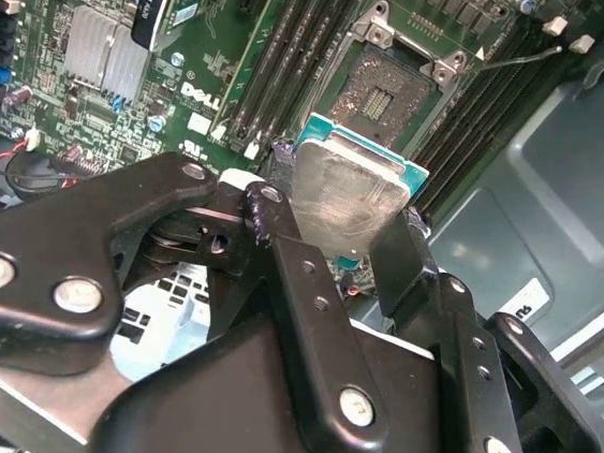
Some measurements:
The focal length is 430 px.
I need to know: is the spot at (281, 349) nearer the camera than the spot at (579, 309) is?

yes

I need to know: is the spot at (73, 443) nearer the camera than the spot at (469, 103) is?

yes

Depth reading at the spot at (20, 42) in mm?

259 mm

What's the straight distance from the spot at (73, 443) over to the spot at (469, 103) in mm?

269 mm

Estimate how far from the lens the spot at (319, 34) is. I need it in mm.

247 mm

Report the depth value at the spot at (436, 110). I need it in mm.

268 mm

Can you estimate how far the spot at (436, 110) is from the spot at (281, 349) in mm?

234 mm

